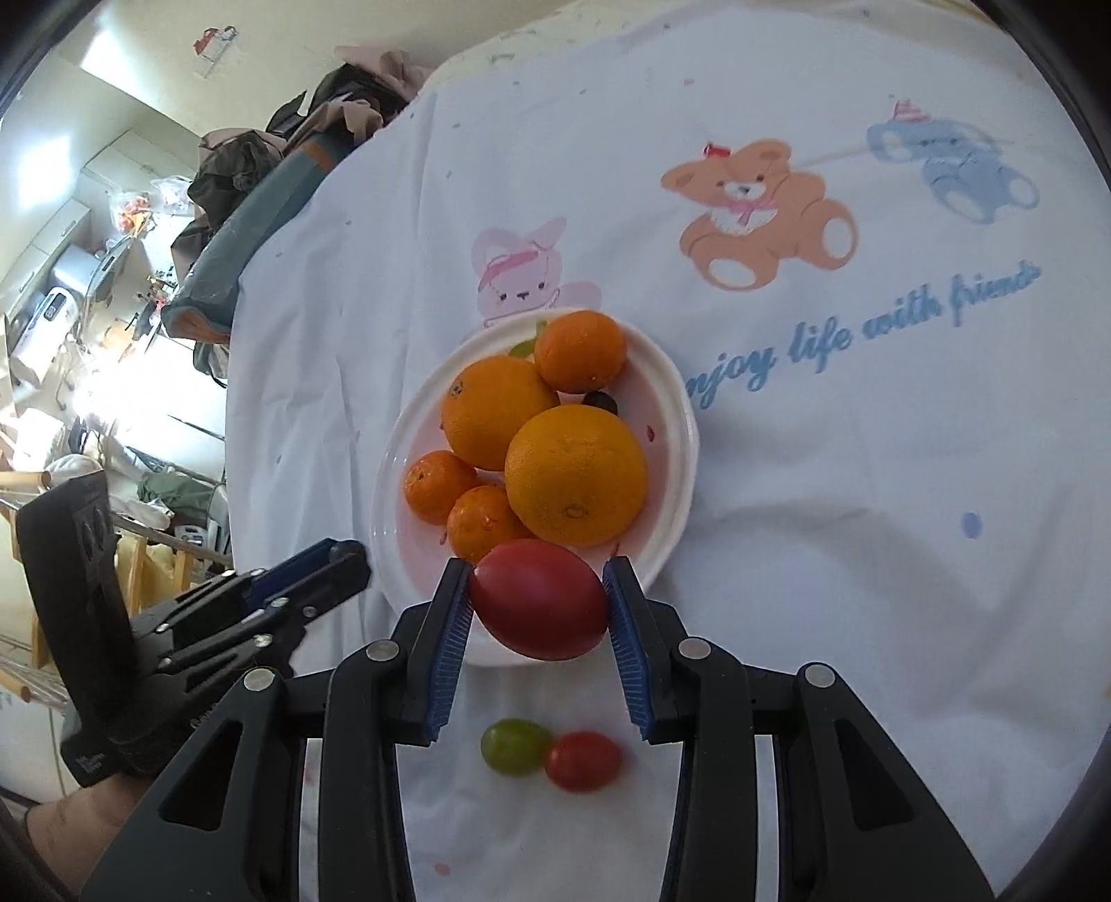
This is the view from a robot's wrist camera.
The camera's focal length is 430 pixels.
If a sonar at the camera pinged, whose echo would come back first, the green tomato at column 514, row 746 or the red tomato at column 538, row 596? the red tomato
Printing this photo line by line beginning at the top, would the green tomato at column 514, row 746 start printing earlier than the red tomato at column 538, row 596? no
